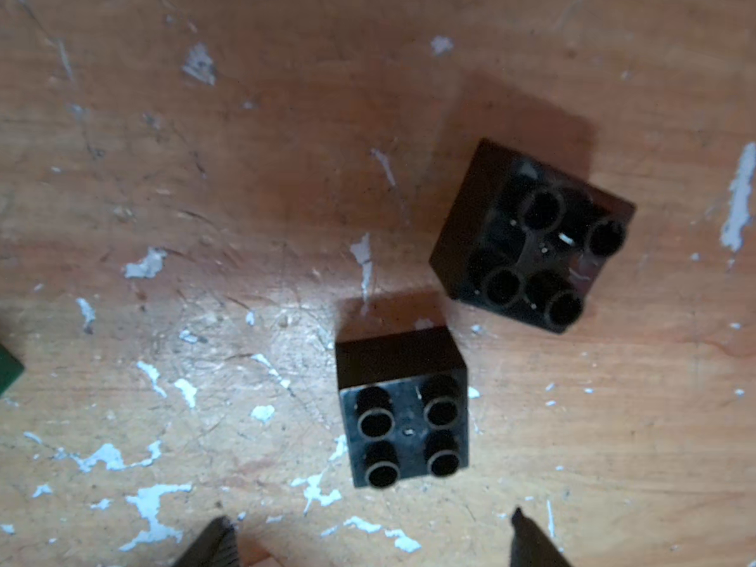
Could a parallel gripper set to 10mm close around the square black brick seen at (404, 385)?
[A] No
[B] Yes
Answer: A
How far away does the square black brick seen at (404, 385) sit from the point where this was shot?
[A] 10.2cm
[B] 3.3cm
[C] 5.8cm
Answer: A
